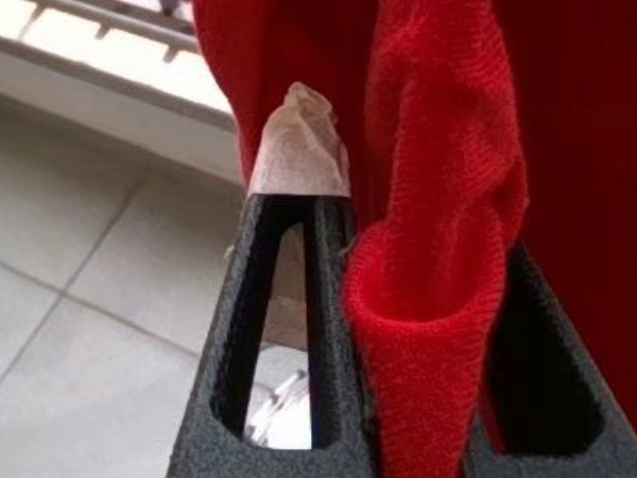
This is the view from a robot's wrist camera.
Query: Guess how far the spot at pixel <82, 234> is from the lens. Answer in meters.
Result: 1.682
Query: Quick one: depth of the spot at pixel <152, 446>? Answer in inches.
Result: 57.0
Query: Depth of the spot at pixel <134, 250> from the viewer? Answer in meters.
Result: 1.641
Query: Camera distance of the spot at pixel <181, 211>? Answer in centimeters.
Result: 166.6
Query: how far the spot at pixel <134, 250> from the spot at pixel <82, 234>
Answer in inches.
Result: 4.2
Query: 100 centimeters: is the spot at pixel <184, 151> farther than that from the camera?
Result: Yep.
